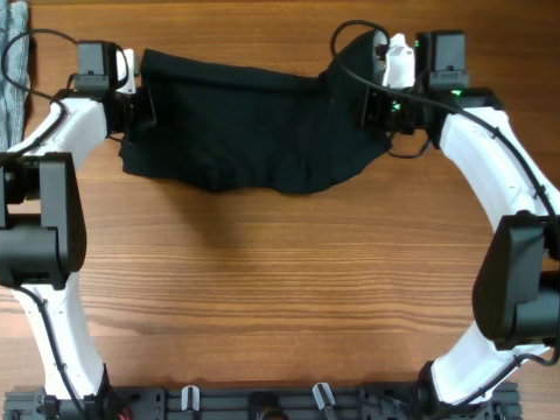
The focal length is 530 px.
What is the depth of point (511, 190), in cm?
49.6
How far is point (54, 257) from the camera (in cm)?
53.7
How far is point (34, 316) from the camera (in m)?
0.592
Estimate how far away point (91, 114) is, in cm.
67.5
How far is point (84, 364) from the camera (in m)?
0.656
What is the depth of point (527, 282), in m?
0.461
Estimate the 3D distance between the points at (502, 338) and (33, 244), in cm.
45.5
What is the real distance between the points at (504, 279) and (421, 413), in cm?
33.2
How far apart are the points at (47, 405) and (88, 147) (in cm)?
33.0
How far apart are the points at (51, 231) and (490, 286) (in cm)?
42.5
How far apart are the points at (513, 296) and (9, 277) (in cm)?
48.6
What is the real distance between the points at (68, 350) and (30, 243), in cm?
15.9
